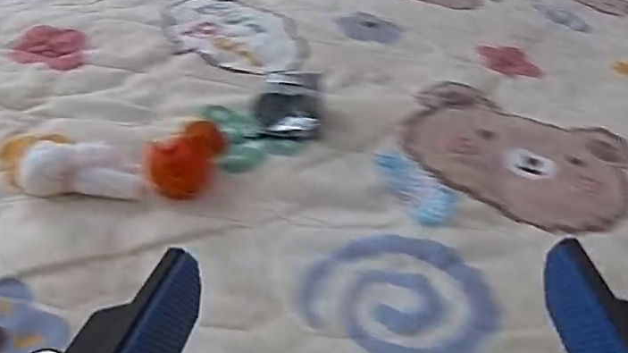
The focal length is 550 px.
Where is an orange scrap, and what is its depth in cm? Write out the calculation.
Pixel: (184, 163)
Opposite edges: (171, 134), (205, 189)
Size in the image = √((205 - 171)² + (189 - 134)²) = 65 px
Physical size ≈ 4.5 cm
Distance = focal length · physical size / size in the image = 550 · 4.5 / 65 = 38.1 cm
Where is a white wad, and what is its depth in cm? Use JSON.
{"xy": [77, 170], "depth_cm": 32.1}
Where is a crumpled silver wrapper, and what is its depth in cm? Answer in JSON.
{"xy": [288, 107], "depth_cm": 44.9}
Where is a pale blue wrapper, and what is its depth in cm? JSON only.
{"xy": [421, 188], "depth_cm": 42.2}
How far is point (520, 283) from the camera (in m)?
0.348
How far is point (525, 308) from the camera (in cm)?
32.8
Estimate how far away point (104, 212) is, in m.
0.320
